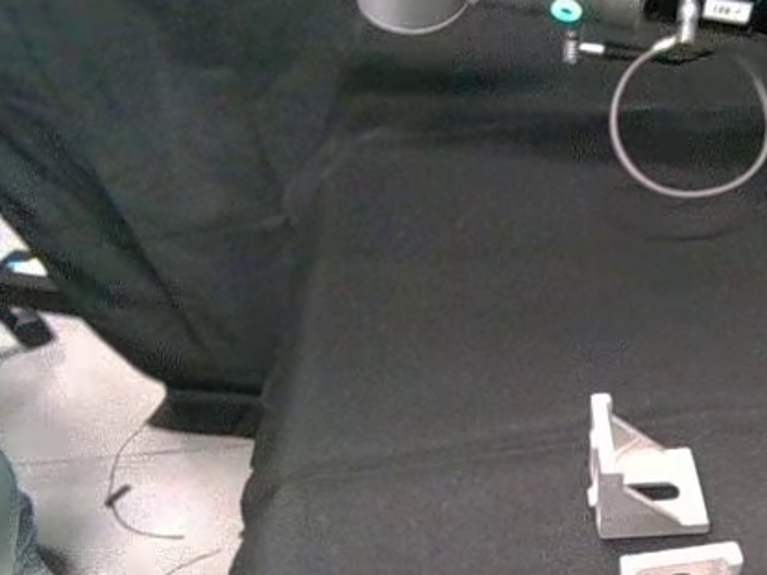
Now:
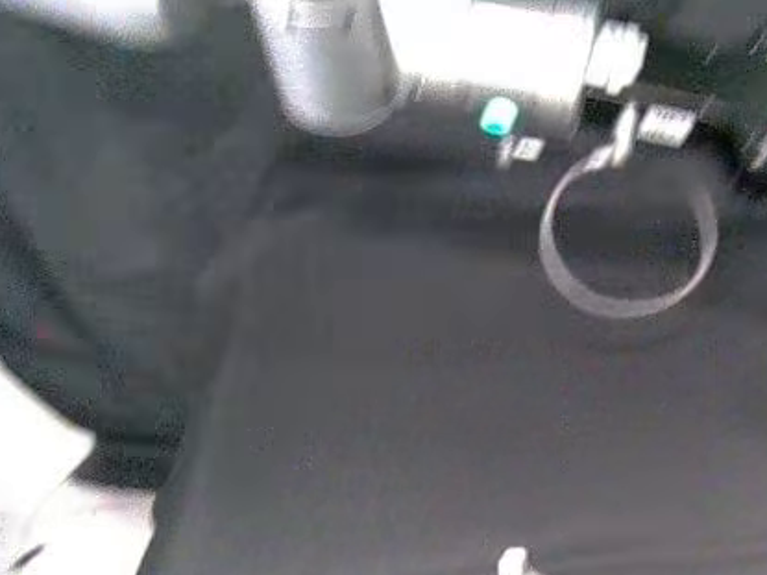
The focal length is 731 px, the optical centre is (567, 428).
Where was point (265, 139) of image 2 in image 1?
[325, 77]
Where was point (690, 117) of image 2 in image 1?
[748, 4]
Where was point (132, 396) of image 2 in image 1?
[202, 343]
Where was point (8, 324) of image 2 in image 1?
[88, 276]
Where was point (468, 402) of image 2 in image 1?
[544, 288]
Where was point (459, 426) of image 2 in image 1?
[537, 309]
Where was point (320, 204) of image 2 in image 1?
[390, 122]
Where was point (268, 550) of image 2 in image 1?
[374, 414]
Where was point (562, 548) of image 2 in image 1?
[637, 410]
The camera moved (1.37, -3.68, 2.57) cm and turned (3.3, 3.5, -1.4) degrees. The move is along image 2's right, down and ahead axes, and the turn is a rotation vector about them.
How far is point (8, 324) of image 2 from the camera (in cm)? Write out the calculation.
Same point in image 1: (88, 276)
Lens distortion: too large to triangulate
Estimated depth: about 97.7 cm
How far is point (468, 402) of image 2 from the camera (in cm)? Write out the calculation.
Same point in image 1: (544, 288)
Lens distortion: small
Corrected for the turn = (544, 288) rotated by (-3.3, -3.5, 1.4) degrees = (502, 330)
Disparity in y = 330 - 402 = -72 px
Pixels from centre = 330 - 428 = -98 px
Depth = (focal length * move down - pixels from centre * move ahead) / disparity = (731 * (-3.68) - (-98) * 2.57) / (-72) = (-2690.08 - (-251.86)) / (-72) = -2438.22 / (-72) = 33.9 cm
